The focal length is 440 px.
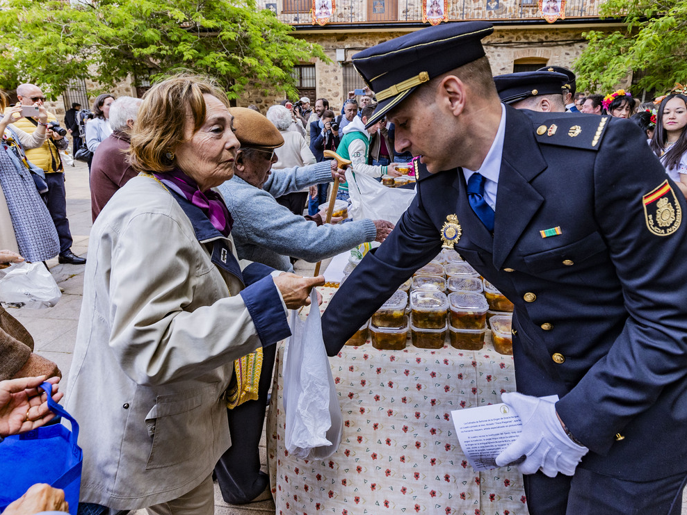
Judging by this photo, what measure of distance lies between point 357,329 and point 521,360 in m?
0.62

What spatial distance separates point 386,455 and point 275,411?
62 cm

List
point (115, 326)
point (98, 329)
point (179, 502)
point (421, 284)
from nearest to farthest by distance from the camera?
1. point (115, 326)
2. point (98, 329)
3. point (179, 502)
4. point (421, 284)

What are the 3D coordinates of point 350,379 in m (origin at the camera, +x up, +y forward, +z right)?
(-0.56, 2.02, 0.03)

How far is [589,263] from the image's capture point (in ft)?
3.98

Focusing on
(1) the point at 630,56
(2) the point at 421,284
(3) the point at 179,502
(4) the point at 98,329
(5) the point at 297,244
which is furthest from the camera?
(1) the point at 630,56

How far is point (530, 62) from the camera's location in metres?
17.4

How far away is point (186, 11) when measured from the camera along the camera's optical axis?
13149 mm

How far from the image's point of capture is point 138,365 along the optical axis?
1.06 meters

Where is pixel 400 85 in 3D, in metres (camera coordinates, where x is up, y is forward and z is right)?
(0.50, 1.29, 0.16)

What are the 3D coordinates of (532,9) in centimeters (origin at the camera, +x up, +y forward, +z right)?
(918, 1668, 696)

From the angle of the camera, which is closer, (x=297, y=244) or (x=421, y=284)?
(x=297, y=244)

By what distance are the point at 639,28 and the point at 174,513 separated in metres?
19.2

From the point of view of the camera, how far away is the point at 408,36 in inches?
50.5

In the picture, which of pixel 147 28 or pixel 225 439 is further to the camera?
pixel 147 28

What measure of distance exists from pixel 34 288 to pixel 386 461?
2902 millimetres

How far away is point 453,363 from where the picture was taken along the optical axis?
1990mm

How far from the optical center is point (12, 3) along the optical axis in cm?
1168

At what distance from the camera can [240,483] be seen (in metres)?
2.16

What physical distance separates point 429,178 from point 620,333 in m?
0.75

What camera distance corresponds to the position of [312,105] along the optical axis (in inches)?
727

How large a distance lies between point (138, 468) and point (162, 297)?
0.59 metres

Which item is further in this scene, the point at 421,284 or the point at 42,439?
the point at 421,284
